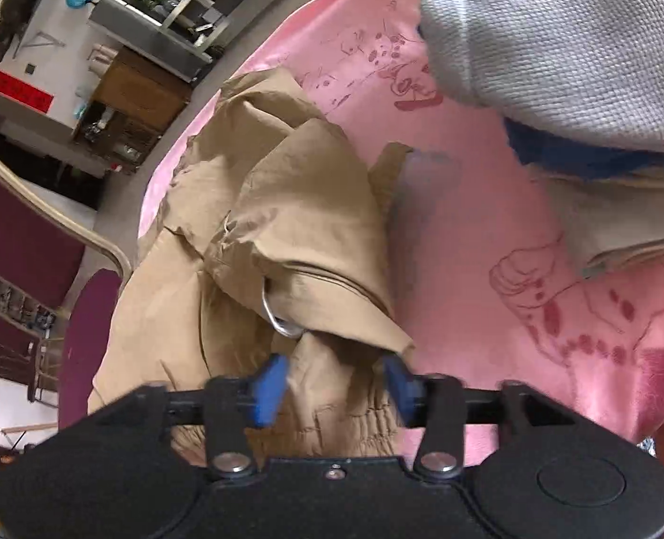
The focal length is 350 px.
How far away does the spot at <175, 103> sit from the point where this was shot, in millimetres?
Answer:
1904 millimetres
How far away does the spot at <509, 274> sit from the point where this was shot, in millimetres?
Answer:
171 millimetres
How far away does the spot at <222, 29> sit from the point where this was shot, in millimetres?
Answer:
1699 millimetres
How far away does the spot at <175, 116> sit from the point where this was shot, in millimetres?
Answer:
1991 millimetres
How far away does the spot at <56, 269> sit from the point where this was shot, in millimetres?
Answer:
561 millimetres
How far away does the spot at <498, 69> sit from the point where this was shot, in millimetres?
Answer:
108 millimetres
